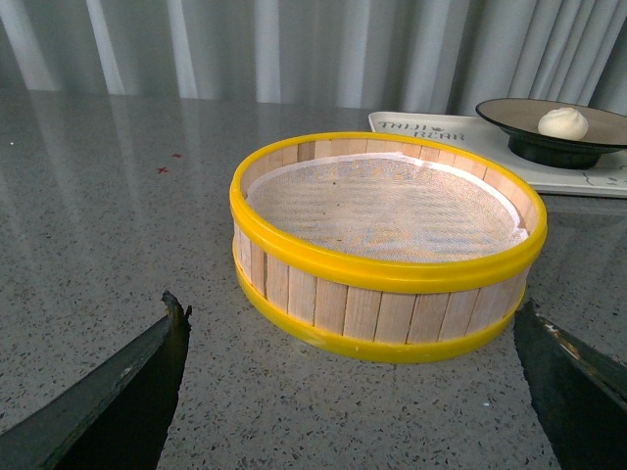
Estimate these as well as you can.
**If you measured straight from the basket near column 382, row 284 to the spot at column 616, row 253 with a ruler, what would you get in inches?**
10.9 inches

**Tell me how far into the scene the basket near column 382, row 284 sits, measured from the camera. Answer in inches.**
7.7 inches

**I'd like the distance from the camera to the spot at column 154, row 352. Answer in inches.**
3.1 inches

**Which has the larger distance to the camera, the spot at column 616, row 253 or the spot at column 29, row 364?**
the spot at column 616, row 253

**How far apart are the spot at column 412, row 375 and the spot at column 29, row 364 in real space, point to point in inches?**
8.4 inches

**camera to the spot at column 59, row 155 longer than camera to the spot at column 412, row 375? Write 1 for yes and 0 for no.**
1

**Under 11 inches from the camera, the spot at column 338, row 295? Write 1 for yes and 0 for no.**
1

